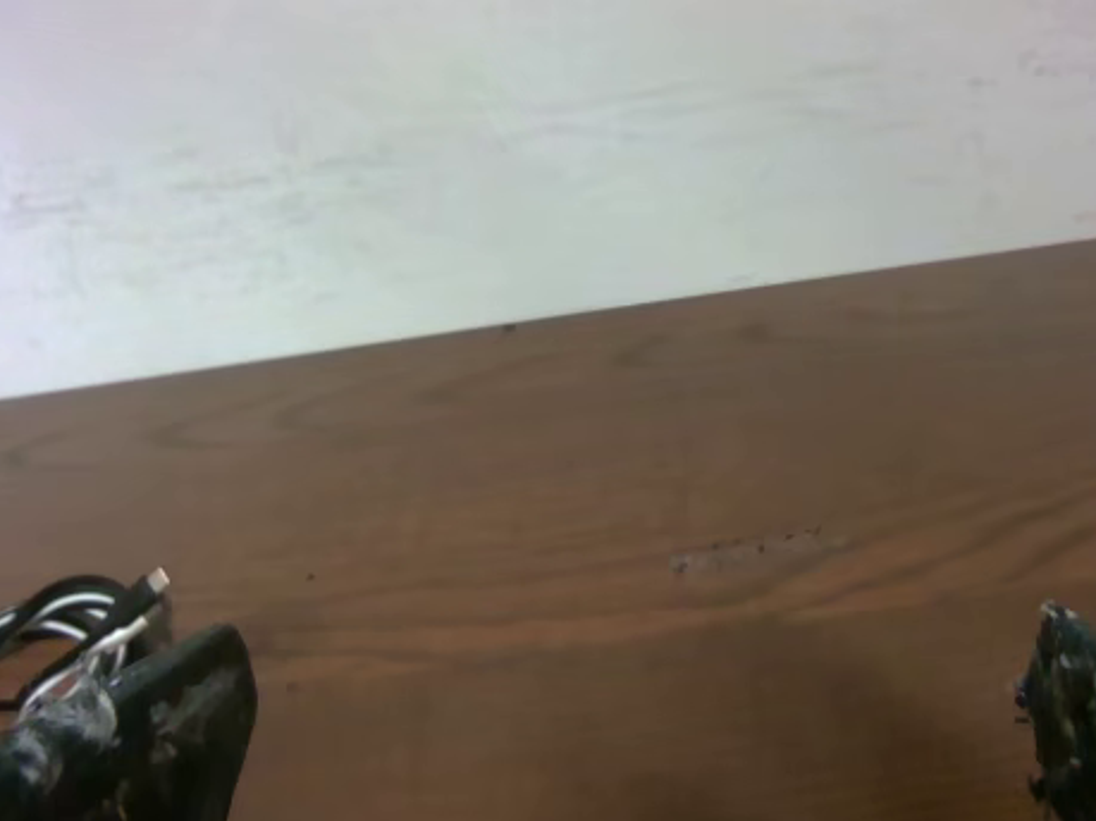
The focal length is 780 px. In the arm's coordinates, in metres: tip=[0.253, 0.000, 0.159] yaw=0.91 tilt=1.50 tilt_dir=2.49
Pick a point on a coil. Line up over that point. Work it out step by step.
Coil: pixel (10, 645)
Spot straight below the gripper: below the picture
Gap right in the picture ≈ -0.320 m
Gap up in the picture ≈ 0.203 m
Picture right, in the arm's axes = (cos(yaw), sin(yaw)) = (cos(0.91), sin(0.91)) = (0.614, 0.790)
Picture up, in the arm's axes = (-sin(yaw), cos(yaw)) = (-0.790, 0.614)
Move = gap right * picture right + gap up * picture up = -0.320 * (0.614, 0.790) + 0.203 * (-0.790, 0.614) = (-0.357, -0.128) m
Target = tip + move = (0.253, 0.000) + (-0.357, -0.128) = (-0.104, -0.128) m
Length of the move = sqrt((-0.357)^2 + (-0.128)^2) = 0.379 m
Already lined up (within 0.02 m)? 0.379 >= 0.02, so no
